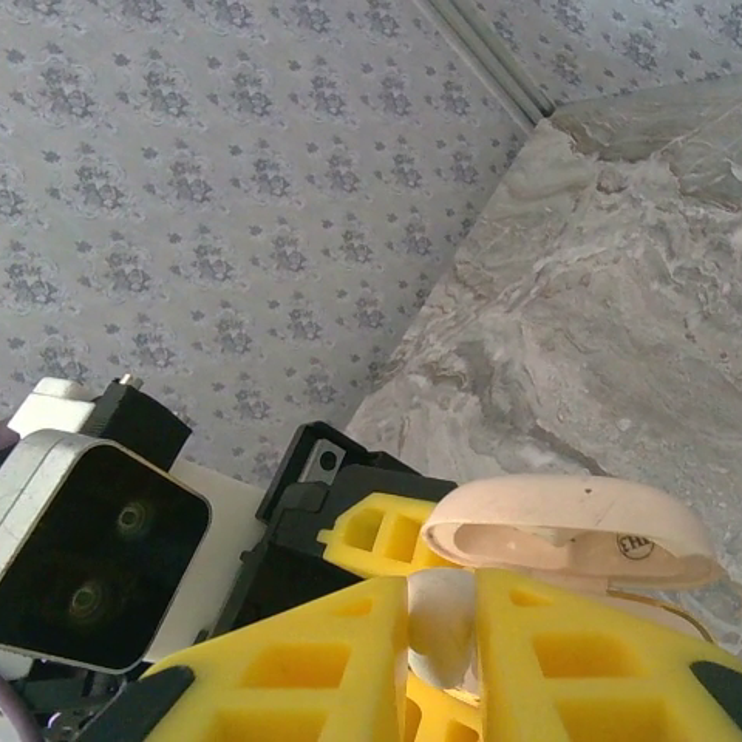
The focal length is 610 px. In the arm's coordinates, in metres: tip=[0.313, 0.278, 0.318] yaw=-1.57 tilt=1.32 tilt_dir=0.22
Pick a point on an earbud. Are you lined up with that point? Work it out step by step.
Earbud: pixel (442, 617)
Where the gripper would land if lowered straight down: (443, 599)
Gap right in the image ≈ 0.003 m
Gap up in the image ≈ -0.004 m
Image right, in the arm's axes = (cos(yaw), sin(yaw)) = (cos(-1.57), sin(-1.57)) = (0.001, -1.000)
Image up, in the arm's axes = (-sin(yaw), cos(yaw)) = (1.000, 0.001)
Move = gap right × image right + gap up × image up = 0.003 × (0.001, -1.000) + (-0.004) × (1.000, 0.001) = (-0.004, -0.003) m
Goal = tip + move = (0.313, 0.278) + (-0.004, -0.003) = (0.309, 0.275) m
Distance to move = √((-0.004)² + (-0.003)²) = 0.005 m
Lined up (within 0.02 m)? 0.005 < 0.02, so yes
